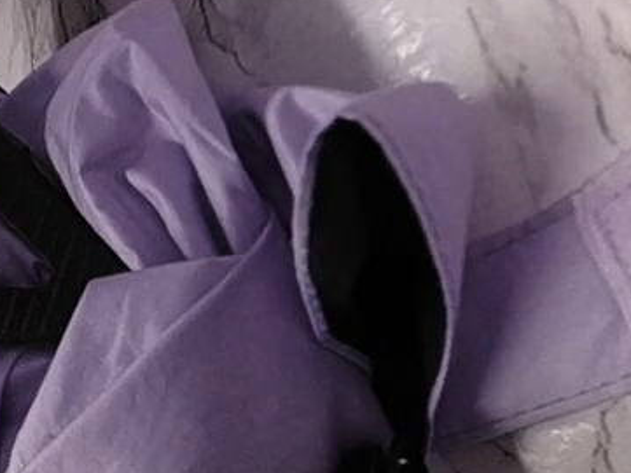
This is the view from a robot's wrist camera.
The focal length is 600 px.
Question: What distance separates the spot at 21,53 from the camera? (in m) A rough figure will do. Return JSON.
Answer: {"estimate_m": 0.22}

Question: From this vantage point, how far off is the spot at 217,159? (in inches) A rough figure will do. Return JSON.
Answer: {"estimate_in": 4}

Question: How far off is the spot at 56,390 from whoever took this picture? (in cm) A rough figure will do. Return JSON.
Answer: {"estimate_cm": 8}

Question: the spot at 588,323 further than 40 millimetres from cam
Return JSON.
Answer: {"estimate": true}

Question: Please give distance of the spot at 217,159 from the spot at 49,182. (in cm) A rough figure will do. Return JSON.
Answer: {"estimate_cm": 4}

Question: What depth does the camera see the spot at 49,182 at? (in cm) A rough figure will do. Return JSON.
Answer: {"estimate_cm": 11}

